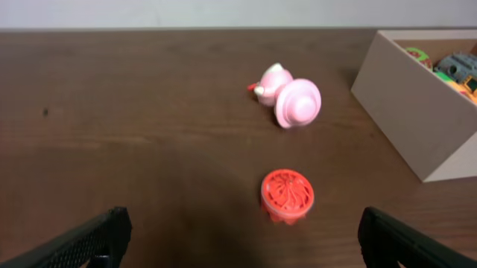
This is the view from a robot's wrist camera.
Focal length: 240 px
[request] Is the box at <422, 114> lost if only the left half of the frame is kept?
[reply] yes
[request] If the robot must leave behind whichever item appears nearer the bottom of the photo, which of the pink toy at <284, 92> or the orange disc at <287, 190> does it take?
[reply] the pink toy
[request] If you cut the photo in half but wanted to keep the box at <422, 114>, which half would you throw away, left or right?
[reply] left
[request] Sorting the orange disc at <287, 190> and the pink toy at <284, 92> by pixel row counted from the top, largest first, which ends up first in the list: the orange disc at <287, 190> or the pink toy at <284, 92>?
[reply] the orange disc
